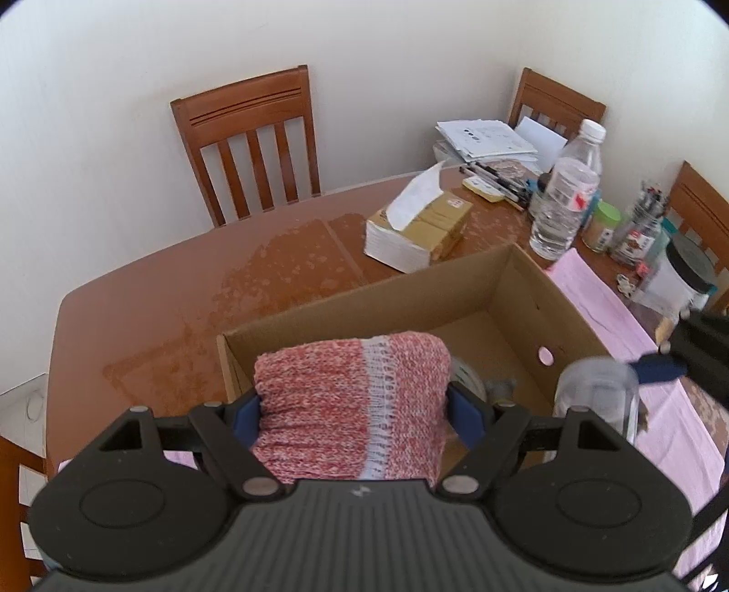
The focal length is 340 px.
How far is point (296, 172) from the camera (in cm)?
100.4
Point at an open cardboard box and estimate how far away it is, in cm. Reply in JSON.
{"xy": [524, 291], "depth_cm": 32.1}
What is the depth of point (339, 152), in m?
1.06
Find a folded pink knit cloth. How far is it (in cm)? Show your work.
Pixel: (351, 401)
Endpoints: (260, 408), (445, 406)
Size in the image = √((445 - 260)² + (408 - 406)²) = 185 px
Physical size ≈ 7.0 cm
Depth = focal length · physical size / size in the image = 340 · 7.0 / 185 = 12.9 cm
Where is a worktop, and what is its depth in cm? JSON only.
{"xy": [151, 314], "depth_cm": 39.9}
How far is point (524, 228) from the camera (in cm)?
50.9
